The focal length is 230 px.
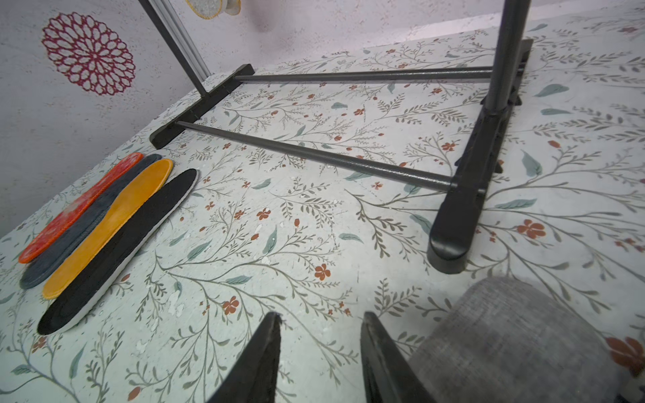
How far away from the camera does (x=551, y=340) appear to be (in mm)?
107

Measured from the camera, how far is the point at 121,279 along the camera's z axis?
27.4 centimetres

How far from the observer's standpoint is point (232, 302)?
20.8 cm

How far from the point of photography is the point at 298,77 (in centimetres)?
48.0

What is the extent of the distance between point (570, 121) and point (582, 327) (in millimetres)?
205

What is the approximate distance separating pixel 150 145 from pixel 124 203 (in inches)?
8.23

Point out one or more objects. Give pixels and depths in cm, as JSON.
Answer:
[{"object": "grey felt roll", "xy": [516, 334], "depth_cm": 11.3}]

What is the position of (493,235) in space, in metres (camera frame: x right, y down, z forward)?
(0.136, 0.028, 0.176)

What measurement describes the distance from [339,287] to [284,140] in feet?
0.788

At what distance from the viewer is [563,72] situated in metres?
0.265

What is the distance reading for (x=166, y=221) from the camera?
320 millimetres

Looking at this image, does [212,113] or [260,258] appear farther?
[212,113]

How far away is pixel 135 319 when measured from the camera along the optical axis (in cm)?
22.9

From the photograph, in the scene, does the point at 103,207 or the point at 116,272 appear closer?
the point at 116,272

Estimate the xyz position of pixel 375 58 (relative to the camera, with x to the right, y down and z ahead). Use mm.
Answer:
(111, -256, 446)

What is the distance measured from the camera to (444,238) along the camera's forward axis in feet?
0.521

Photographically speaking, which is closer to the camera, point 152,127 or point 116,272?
point 116,272

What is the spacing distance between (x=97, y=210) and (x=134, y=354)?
298mm
